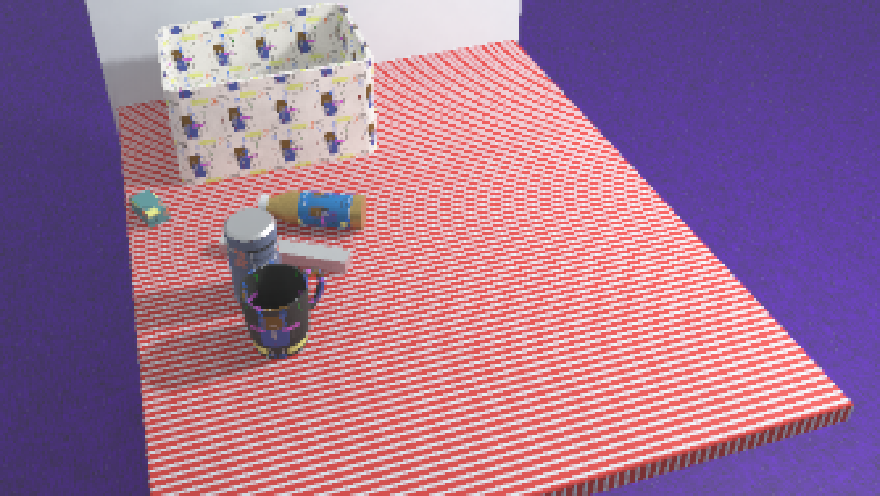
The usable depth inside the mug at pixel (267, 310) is 8 centimeters.
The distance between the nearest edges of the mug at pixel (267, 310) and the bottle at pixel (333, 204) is 15 centimeters.
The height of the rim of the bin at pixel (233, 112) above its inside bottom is 16 centimeters.
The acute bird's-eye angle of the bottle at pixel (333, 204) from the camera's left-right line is 6°.
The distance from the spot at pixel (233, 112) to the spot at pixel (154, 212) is 19 centimeters.
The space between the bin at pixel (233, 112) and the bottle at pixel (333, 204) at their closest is 10 centimeters.
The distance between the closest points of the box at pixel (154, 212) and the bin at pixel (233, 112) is 6 centimeters.
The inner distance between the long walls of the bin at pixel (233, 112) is 22 centimeters.
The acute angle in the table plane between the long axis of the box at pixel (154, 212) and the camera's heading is 42°.
